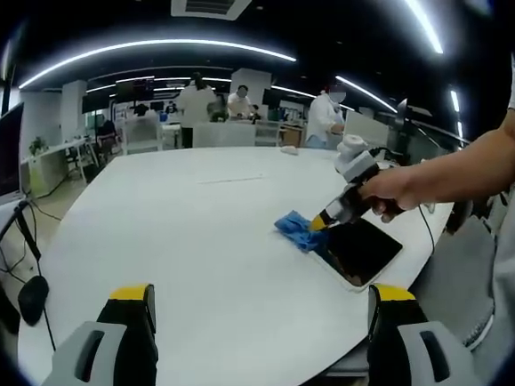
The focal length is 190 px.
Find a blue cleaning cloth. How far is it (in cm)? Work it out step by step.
Location: (295, 230)
Endpoints: (280, 218), (322, 246)
Size in pixels = sqrt((322 - 280)^2 + (246 - 218)^2) = 50 px
Real size: about 10.9 cm
Distance = focal length * real size / size in pixels = 190 * 10.9 / 50 = 41.4 cm
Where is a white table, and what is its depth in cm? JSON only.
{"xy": [207, 231], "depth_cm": 41.0}
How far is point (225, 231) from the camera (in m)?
0.41
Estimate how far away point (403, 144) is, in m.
1.67
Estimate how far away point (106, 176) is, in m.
0.77
